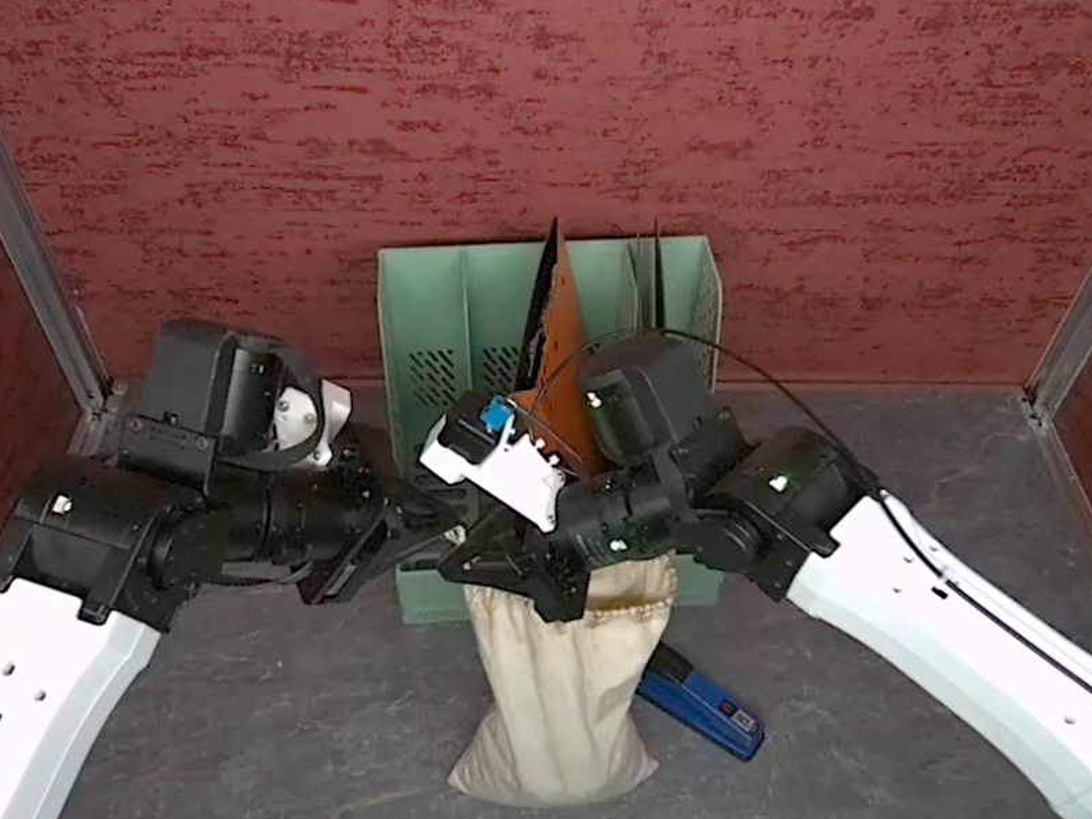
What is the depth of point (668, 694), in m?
0.943
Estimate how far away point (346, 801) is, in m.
0.902
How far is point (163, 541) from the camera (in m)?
0.442
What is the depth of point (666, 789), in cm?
91.6
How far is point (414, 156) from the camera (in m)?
1.018
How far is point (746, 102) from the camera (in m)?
0.978
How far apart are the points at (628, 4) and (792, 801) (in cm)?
73.5
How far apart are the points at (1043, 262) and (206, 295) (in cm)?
95.9
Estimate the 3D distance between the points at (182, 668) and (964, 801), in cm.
75.3
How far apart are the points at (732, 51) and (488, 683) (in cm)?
62.4
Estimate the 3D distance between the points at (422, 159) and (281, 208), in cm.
17.1
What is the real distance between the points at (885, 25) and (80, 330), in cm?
93.4
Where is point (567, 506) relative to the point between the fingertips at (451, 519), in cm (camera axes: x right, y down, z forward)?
7.5, -0.9, -4.5
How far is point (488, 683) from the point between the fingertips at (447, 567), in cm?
10.8
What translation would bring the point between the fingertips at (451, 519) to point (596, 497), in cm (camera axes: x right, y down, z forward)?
9.3, -1.6, -5.5
